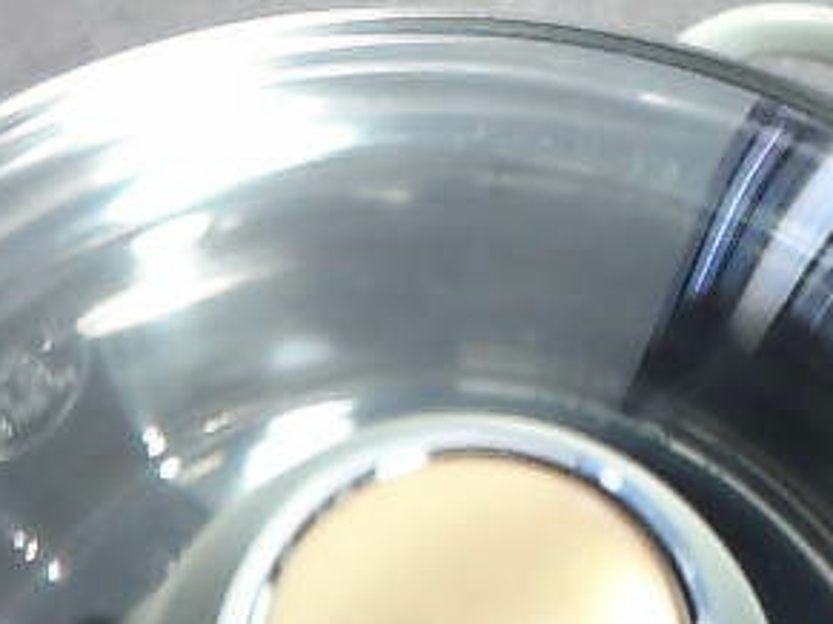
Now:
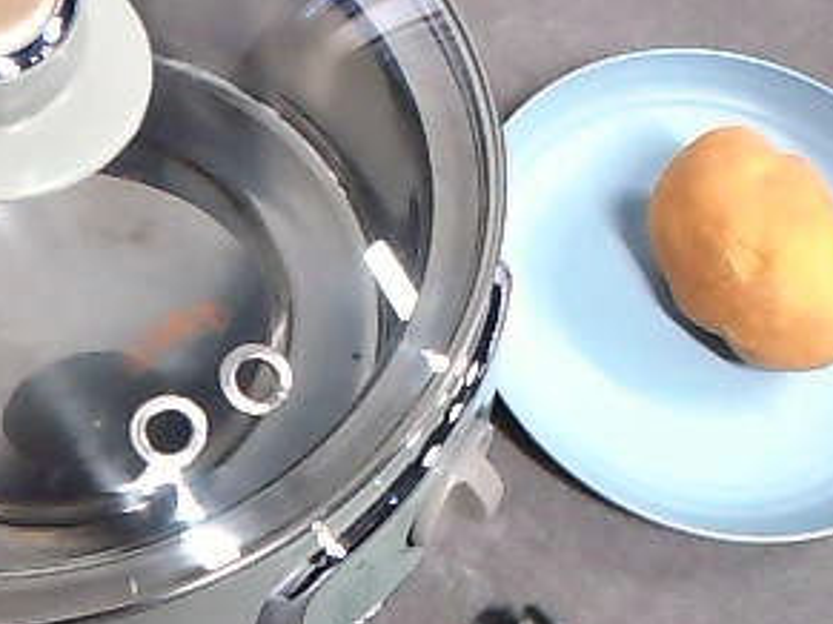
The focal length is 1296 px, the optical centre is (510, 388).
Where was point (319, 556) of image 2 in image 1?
out of view
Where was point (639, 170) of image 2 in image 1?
out of view
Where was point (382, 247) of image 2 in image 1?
out of view
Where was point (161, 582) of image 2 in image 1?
out of view
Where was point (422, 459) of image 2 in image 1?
out of view
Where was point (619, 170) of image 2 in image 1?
out of view
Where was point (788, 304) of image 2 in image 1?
out of view
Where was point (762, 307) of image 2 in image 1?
out of view
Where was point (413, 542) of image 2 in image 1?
out of view
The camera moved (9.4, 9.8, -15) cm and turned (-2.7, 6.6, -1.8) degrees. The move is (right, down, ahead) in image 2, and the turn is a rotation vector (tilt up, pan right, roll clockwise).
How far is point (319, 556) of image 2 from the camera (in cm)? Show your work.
Match in image 1: out of view, so can't triangulate
Estimated depth ≈ 31.4 cm
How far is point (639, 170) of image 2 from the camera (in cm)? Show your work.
Match in image 1: out of view, so can't triangulate
Estimated depth ≈ 50.7 cm
